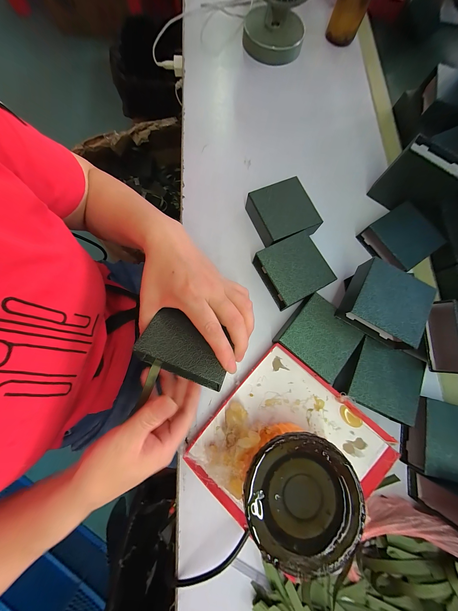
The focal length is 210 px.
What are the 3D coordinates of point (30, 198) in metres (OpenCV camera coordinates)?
(-0.175, -0.095, 0.181)

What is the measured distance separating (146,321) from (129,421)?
9.5 cm

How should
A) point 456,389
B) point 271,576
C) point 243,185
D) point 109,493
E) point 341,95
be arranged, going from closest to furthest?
point 109,493, point 271,576, point 456,389, point 341,95, point 243,185

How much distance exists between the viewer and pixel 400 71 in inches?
20.24

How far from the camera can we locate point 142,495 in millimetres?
524

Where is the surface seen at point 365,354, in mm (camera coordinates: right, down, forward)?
(189, 67, 284)

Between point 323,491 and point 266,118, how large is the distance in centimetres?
62.2

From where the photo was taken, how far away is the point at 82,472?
17.9 centimetres

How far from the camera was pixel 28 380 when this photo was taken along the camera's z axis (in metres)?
0.179

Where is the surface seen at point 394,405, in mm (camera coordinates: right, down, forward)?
(218, 131, 271)

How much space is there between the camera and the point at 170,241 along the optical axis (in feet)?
0.718

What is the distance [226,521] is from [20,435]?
0.817 ft

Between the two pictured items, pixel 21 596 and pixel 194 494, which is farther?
pixel 21 596

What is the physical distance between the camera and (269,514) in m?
0.202

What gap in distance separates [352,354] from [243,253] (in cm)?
23.6

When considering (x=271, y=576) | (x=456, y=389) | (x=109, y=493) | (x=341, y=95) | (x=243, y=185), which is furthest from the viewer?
(x=243, y=185)

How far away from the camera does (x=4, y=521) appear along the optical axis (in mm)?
187

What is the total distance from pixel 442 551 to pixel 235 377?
0.985 feet

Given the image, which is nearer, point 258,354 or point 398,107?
point 258,354

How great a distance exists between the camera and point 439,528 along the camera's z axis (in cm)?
23.5

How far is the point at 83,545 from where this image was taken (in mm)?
762

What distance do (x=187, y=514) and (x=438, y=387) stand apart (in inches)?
16.21

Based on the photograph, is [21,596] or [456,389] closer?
[456,389]
